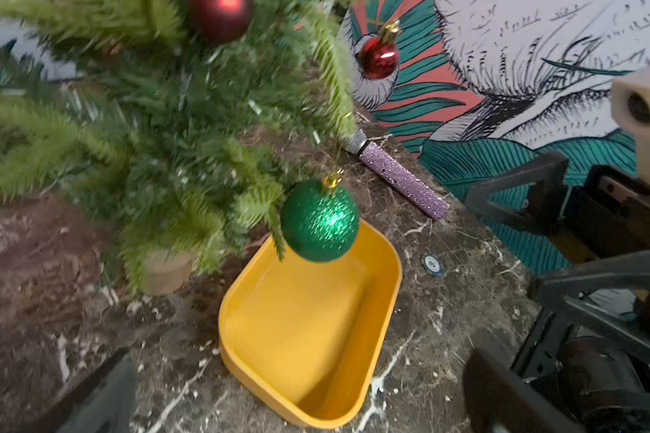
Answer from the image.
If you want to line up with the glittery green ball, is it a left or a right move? right
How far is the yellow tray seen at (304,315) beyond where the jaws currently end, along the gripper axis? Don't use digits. two hundred thirty-seven millimetres
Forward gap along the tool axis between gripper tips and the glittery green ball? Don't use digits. one hundred twenty-five millimetres
